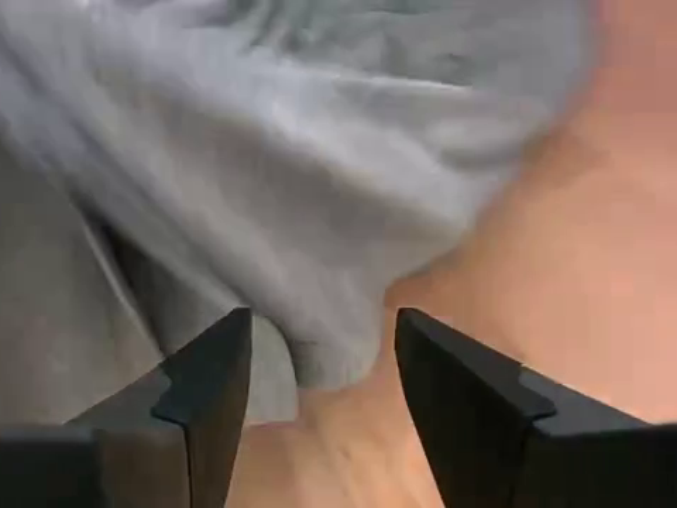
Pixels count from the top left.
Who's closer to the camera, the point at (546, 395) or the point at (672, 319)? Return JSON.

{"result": "point at (546, 395)"}

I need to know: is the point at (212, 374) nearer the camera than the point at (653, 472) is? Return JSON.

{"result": false}

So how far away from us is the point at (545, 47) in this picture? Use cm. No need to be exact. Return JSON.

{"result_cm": 27}

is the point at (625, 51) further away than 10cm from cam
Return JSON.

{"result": true}

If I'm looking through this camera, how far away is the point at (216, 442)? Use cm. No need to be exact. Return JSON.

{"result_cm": 7}

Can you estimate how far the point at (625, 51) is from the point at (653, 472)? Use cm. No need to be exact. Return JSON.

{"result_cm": 27}

